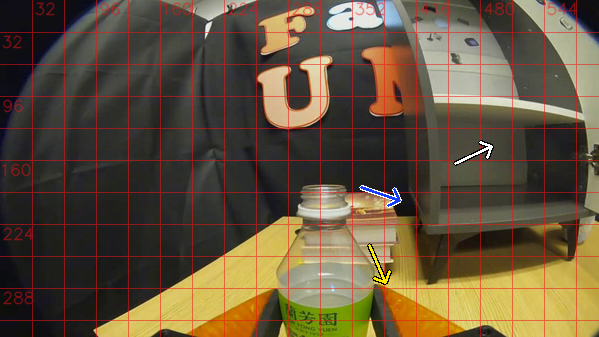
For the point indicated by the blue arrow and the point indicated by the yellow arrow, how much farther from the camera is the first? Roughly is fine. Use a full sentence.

In this image, the point indicated by the blue arrow is behind the point indicated by the yellow arrow by roughly 15 in.

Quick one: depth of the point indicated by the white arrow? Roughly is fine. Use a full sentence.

The depth of the point indicated by the white arrow is 16 in.

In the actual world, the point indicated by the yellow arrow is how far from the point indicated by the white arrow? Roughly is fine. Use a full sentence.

Going straight from the point indicated by the yellow arrow to the point indicated by the white arrow covers 18 in.

